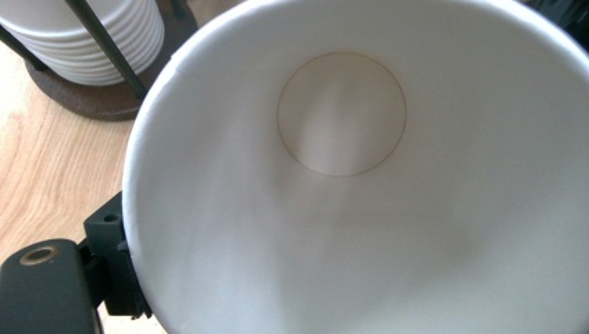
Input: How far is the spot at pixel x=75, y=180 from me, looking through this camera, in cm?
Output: Roughly 18.1 cm.
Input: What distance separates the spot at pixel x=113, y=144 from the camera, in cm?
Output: It's roughly 19.0 cm from the lens.
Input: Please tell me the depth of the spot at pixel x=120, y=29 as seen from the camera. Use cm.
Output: Close to 15.7 cm.
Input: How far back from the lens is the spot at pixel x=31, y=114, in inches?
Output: Close to 7.4 in.
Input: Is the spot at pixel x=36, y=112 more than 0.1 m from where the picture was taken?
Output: yep
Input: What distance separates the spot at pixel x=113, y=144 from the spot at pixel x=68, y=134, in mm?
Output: 28 mm or so.
